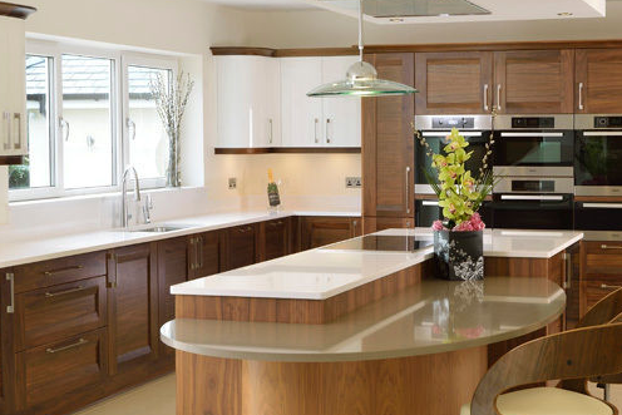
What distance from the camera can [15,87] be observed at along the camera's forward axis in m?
5.80

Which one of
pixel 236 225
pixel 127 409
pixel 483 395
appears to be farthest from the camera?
pixel 236 225

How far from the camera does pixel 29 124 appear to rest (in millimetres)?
6876

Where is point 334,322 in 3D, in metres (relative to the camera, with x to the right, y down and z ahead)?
(0.09, 0.43, 4.04)

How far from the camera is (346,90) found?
15.9 ft

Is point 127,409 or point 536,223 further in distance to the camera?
point 536,223

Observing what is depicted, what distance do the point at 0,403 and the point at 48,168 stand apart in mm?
2001

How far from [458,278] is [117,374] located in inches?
88.6

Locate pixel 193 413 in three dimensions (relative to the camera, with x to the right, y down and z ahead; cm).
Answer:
(-47, 83, 437)

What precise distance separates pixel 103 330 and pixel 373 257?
1.87m

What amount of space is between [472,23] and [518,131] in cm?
113

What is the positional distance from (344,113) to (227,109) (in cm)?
93

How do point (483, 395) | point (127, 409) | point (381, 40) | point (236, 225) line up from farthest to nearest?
point (381, 40), point (236, 225), point (127, 409), point (483, 395)

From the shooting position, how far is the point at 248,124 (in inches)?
335

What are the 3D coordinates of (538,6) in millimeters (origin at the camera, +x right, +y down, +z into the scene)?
(1278, -1128, 5939)

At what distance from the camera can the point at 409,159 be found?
26.8ft

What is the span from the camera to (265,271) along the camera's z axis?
4639 millimetres

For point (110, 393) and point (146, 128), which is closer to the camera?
point (110, 393)

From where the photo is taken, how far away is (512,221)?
7.98 m

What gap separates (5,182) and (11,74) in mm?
777

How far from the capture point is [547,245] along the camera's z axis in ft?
18.8

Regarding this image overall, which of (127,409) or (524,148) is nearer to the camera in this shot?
(127,409)

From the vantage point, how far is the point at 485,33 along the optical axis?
28.2 feet
